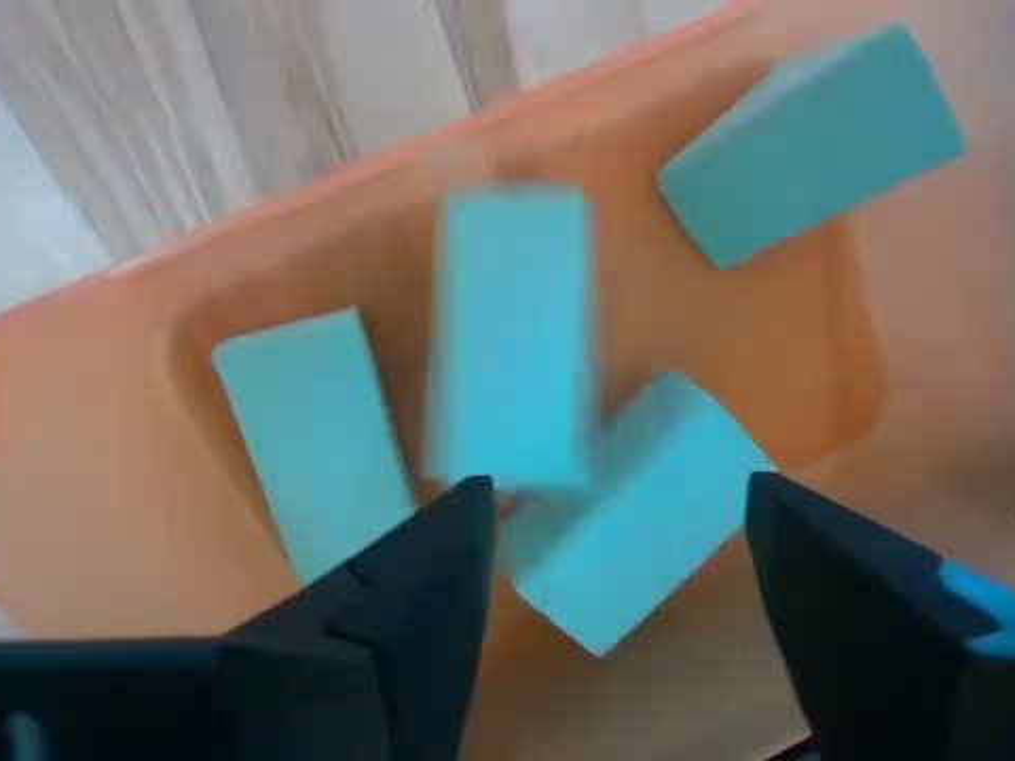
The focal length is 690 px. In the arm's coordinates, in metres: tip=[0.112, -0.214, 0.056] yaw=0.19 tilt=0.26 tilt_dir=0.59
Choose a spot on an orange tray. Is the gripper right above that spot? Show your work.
Orange tray: at (64, 423)
Where the gripper would land: (584, 463)
Offset right in the picture: about -0.108 m
Offset up in the picture: about -0.001 m
Picture right, in the arm's axes = (cos(yaw), sin(yaw)) = (cos(0.19), sin(0.19)) = (0.982, 0.189)
Picture up, in the arm's axes = (-sin(yaw), cos(yaw)) = (-0.189, 0.982)
Move = offset right * picture right + offset up * picture up = -0.108 * (0.982, 0.189) + (-0.001) * (-0.189, 0.982) = (-0.106, -0.021) m
New position = tip + move = (0.112, -0.214) + (-0.106, -0.021) = (0.006, -0.235) m
Length of the move = sqrt((-0.106)^2 + (-0.021)^2) = 0.108 m
Lined up (within 0.02 m)? 0.108 >= 0.02, so no
